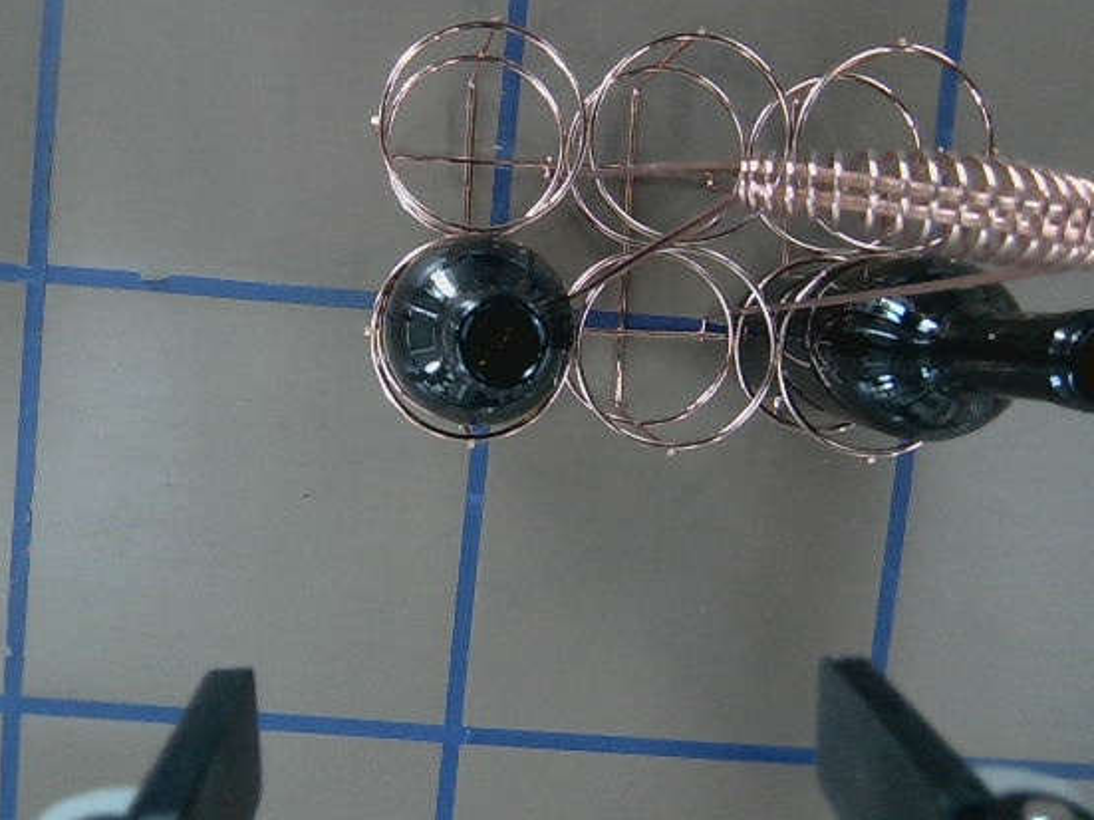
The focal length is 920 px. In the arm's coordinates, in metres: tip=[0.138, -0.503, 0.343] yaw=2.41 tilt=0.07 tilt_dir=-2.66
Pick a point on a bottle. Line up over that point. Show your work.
Bottle: at (924, 368)
Where the gripper would land: (471, 435)
Gap right in the image ~ 0.157 m
Gap up in the image ~ 0.044 m
Image right, in the arm's axes = (cos(yaw), sin(yaw)) = (cos(2.41), sin(2.41)) = (-0.744, 0.668)
Image up, in the arm's axes = (-sin(yaw), cos(yaw)) = (-0.668, -0.744)
Move = gap right * image right + gap up * image up = 0.157 * (-0.744, 0.668) + 0.044 * (-0.668, -0.744) = (-0.146, 0.072) m
Target = tip + move = (0.138, -0.503) + (-0.146, 0.072) = (-0.008, -0.431) m
Distance to move = sqrt((-0.146)**2 + 0.072**2) = 0.163 m
Lined up to begin with (within 0.02 m)? 0.163 >= 0.02, so no
